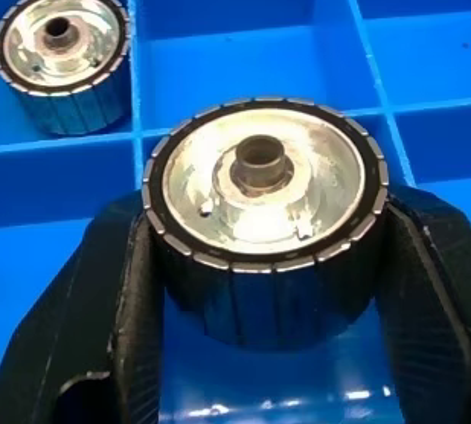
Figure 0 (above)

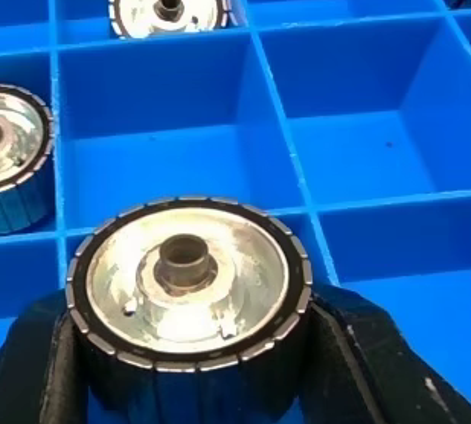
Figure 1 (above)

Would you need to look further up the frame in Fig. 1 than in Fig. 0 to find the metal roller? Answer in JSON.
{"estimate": "no"}
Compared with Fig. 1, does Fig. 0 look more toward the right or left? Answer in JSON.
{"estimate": "left"}
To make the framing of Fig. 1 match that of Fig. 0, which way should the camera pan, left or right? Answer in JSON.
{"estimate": "left"}
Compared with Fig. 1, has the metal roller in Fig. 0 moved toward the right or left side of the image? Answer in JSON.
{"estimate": "right"}
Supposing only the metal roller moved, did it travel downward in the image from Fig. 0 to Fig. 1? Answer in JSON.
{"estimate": "yes"}
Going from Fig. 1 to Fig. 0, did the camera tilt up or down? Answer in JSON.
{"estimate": "down"}
